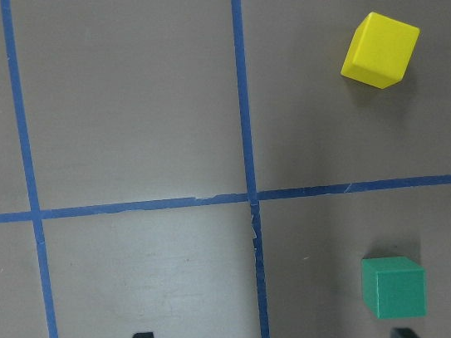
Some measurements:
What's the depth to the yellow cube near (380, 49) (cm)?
about 35.2 cm
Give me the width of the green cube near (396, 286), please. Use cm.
about 6.3 cm
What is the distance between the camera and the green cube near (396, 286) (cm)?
about 37.5 cm
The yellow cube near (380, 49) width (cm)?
about 5.8 cm
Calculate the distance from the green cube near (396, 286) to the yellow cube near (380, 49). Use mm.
about 225 mm
